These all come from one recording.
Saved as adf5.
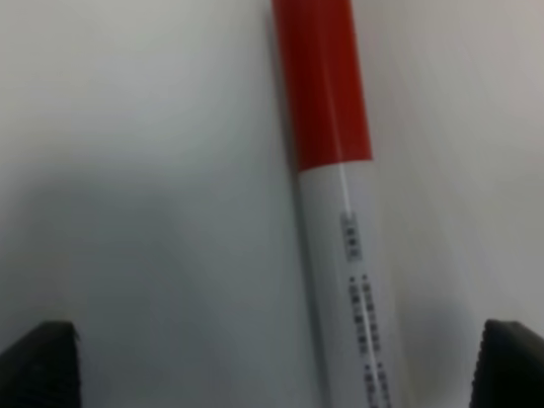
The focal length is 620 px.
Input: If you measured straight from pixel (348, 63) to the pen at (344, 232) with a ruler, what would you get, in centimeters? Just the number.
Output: 3
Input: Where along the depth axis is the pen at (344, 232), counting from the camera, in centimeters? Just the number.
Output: 12
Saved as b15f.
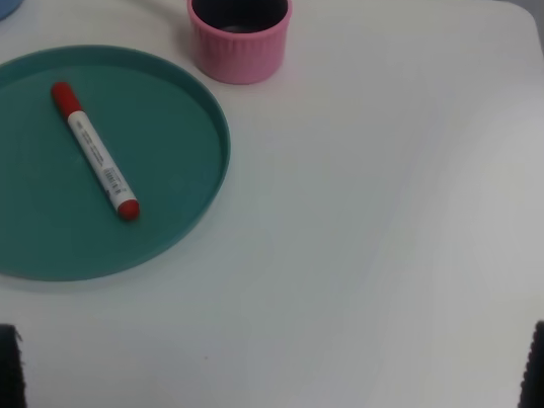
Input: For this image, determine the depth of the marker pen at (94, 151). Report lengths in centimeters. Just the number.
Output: 47
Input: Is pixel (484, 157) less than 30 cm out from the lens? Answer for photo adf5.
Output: Yes.
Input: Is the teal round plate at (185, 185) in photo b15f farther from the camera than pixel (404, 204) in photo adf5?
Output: Yes.
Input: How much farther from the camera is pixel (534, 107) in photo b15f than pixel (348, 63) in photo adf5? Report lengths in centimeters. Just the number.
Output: 46
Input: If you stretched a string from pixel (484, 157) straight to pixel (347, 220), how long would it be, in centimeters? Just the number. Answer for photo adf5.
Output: 4
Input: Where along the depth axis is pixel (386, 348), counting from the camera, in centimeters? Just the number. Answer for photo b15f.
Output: 41
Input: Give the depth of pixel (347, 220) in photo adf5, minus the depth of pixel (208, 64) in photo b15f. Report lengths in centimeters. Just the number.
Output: -43
